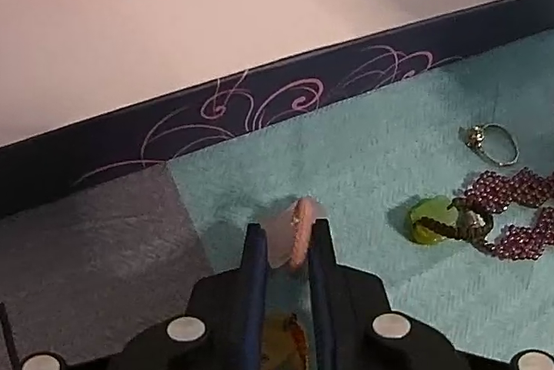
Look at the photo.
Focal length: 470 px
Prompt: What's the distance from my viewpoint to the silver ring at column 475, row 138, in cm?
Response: 15.9 centimeters.

